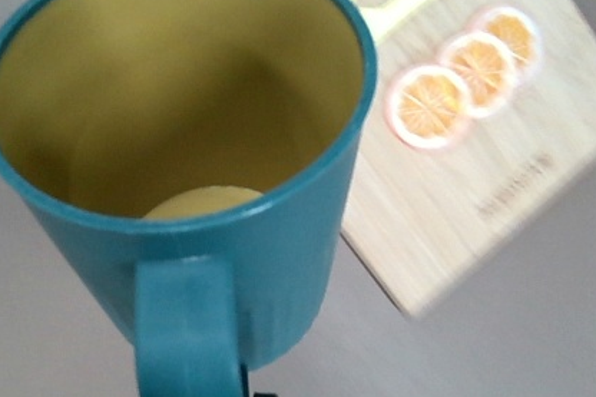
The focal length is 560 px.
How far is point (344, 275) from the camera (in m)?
0.40
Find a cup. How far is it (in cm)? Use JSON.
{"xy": [168, 72], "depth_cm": 14.3}
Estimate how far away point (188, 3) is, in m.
0.13
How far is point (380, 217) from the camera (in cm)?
39.1
